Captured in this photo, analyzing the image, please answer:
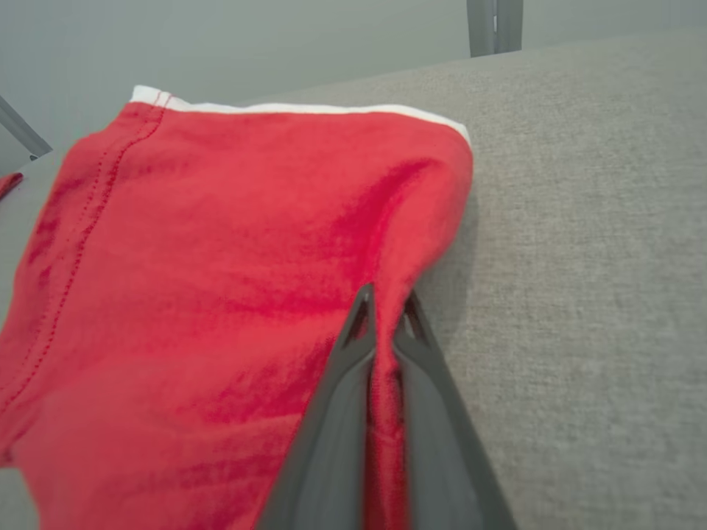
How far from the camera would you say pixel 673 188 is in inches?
5.15

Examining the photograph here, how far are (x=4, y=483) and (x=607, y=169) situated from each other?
10.89 inches

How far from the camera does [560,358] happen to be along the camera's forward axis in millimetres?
106

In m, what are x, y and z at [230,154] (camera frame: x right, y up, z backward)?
(-0.046, 0.042, -0.140)

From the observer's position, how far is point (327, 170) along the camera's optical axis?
0.127 meters

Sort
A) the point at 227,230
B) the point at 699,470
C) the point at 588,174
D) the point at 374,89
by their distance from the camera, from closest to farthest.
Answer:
the point at 699,470 → the point at 227,230 → the point at 588,174 → the point at 374,89

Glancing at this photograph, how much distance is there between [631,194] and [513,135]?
0.212 feet

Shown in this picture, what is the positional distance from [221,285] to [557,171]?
144 mm

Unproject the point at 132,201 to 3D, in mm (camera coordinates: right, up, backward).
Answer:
(-83, 24, -139)

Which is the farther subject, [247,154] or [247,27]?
[247,27]

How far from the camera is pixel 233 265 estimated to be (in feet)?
0.400

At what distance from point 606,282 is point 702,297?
0.027m

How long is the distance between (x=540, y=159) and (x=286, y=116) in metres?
0.114

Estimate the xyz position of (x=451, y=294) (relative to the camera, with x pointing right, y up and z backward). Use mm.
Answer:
(35, -11, -130)

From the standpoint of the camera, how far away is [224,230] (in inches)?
4.98

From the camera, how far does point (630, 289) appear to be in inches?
4.40

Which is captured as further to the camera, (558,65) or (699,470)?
(558,65)

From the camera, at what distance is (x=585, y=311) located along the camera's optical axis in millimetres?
112

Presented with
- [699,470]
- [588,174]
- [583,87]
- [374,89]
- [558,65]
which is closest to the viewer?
[699,470]

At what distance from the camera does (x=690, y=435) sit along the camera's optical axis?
0.085 m

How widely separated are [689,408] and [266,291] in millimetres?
123

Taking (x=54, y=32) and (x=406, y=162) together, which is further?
(x=54, y=32)

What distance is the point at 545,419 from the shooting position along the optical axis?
98 mm
